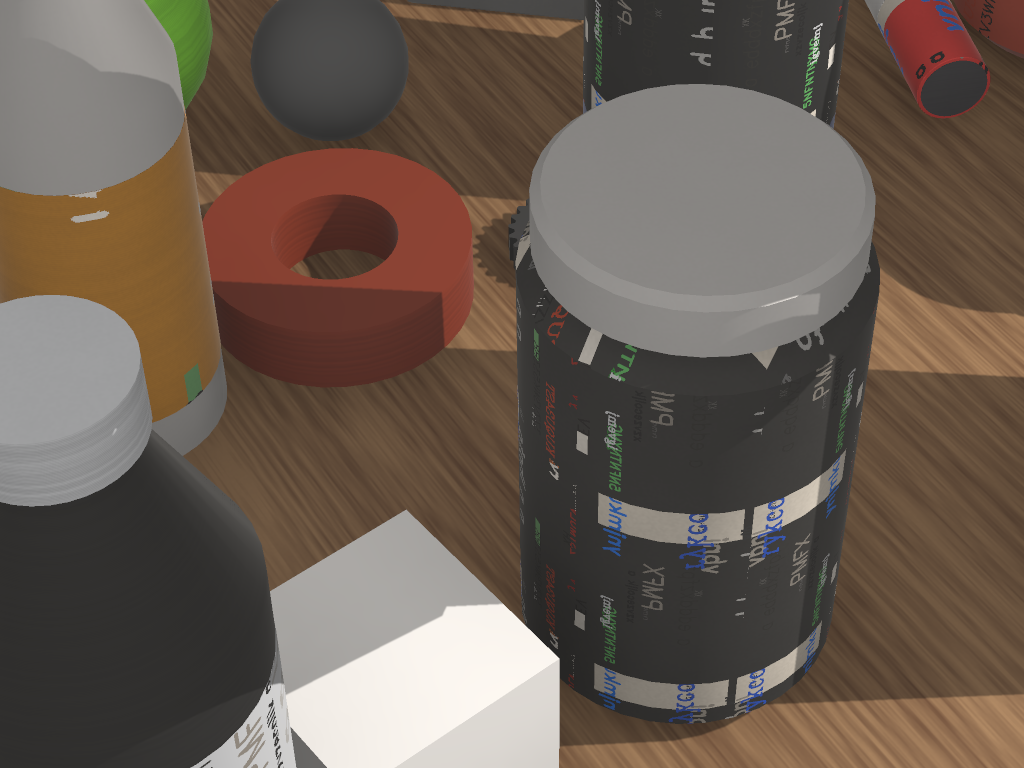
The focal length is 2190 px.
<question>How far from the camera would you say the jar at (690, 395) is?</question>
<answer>39.0 cm</answer>
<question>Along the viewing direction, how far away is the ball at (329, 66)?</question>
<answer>57.5 cm</answer>
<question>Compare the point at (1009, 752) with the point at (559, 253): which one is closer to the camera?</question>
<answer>the point at (559, 253)</answer>
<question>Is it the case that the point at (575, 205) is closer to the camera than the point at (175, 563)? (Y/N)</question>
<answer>N</answer>
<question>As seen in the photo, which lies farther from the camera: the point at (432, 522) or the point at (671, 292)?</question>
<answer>the point at (432, 522)</answer>
